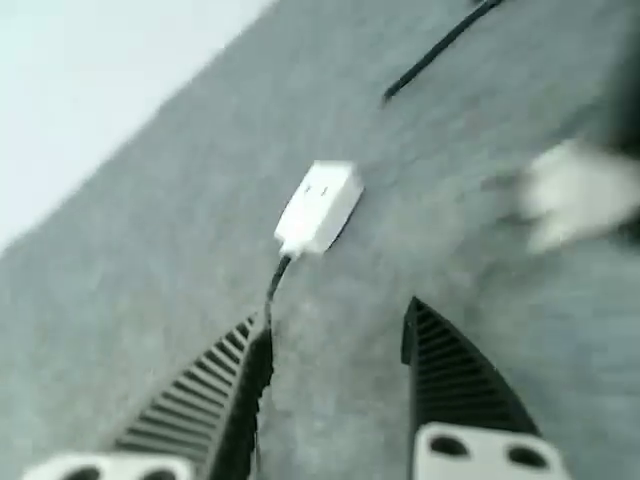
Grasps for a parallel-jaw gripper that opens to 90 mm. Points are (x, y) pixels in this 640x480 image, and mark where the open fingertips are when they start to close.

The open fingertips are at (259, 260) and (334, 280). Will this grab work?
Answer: No

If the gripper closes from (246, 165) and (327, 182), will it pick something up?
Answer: No

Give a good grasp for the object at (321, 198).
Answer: [[264, 220], [391, 212]]

